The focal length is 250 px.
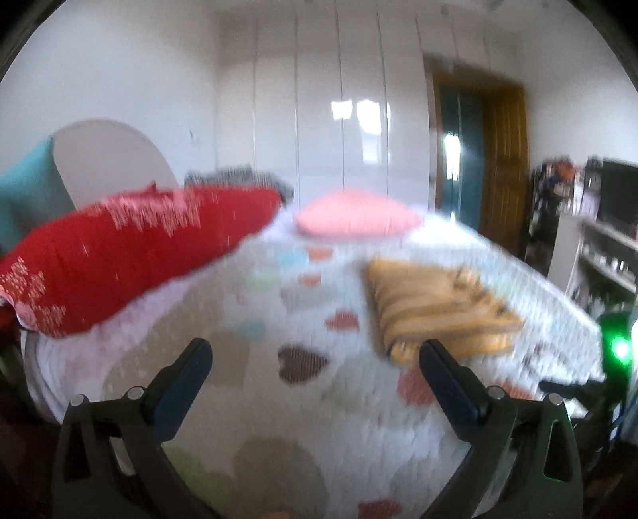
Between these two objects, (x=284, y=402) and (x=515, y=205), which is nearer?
(x=284, y=402)

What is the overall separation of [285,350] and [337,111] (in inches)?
89.57

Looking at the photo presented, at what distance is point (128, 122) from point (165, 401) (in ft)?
5.850

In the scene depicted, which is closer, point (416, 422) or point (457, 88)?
point (416, 422)

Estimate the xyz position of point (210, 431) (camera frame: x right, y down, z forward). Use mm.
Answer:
(-106, 163, 190)

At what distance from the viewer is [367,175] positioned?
2.183 metres

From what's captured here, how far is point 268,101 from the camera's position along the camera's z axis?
76.28 inches

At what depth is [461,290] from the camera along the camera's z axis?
339 mm

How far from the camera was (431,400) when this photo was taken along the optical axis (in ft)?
0.726

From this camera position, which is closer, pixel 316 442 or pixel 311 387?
pixel 316 442

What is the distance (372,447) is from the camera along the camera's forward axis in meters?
0.178

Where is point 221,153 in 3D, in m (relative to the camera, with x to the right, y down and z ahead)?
(-0.959, -1.147, 2.143)

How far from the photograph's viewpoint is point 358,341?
333 mm

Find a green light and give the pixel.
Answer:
[615, 348]

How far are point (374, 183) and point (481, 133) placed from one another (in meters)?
2.064

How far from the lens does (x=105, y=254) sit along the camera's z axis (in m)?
0.345

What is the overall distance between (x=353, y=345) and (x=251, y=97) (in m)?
2.483

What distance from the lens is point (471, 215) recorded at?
289.8cm
